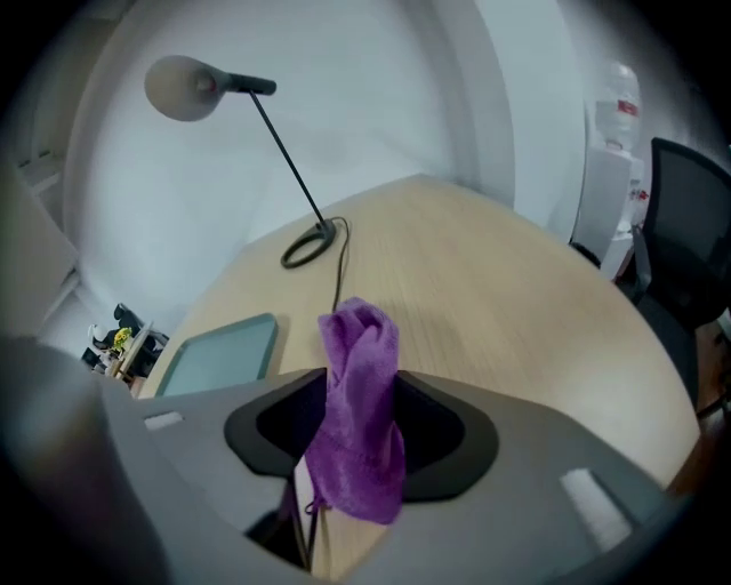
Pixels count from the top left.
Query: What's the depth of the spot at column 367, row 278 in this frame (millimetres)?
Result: 240mm
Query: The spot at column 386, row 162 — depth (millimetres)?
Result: 587mm
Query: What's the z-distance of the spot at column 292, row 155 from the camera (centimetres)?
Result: 56.5cm
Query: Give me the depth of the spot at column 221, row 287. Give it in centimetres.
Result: 49.3cm
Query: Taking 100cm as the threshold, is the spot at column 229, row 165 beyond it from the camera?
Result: nope
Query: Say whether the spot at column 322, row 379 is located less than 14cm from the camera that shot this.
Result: yep
